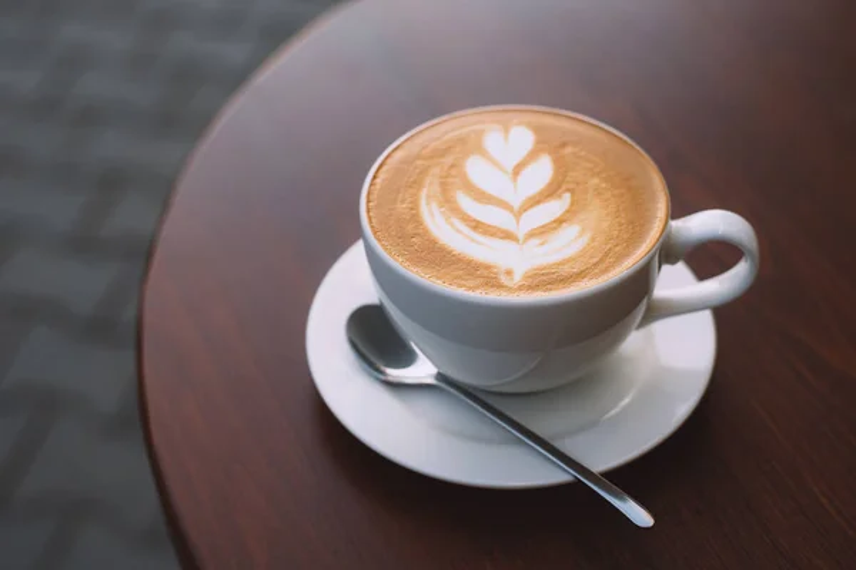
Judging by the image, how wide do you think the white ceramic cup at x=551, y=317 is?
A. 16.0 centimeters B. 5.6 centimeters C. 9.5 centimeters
C
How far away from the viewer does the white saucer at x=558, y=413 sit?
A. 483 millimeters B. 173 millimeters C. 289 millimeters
A
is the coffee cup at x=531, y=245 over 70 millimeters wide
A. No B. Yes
B
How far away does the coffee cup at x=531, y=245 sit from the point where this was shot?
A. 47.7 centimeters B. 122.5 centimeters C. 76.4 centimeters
A
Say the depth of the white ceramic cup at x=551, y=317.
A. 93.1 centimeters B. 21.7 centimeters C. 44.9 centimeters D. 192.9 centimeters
C
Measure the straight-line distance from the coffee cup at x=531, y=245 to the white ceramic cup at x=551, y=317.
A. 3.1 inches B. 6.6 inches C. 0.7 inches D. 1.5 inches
D
